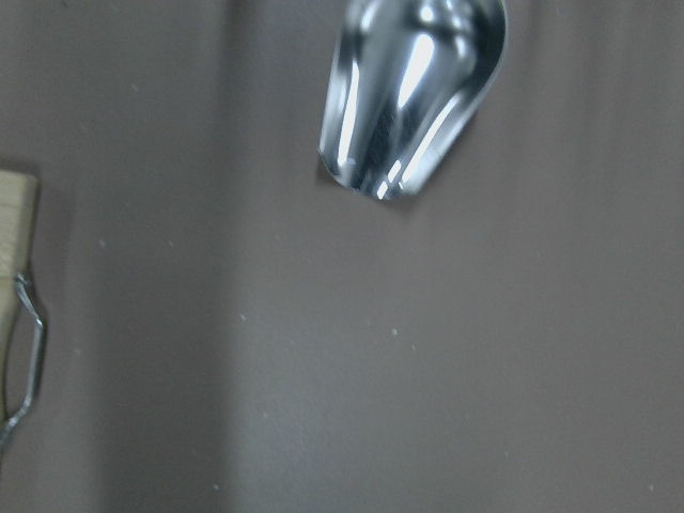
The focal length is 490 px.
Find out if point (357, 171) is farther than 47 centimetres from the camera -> nope
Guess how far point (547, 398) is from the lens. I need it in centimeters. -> 34.1 centimetres
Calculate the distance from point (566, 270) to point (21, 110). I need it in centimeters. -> 36.5 centimetres
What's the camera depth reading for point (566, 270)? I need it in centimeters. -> 33.5 centimetres
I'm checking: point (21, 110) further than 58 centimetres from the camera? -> nope
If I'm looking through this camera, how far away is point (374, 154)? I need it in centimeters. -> 30.8 centimetres
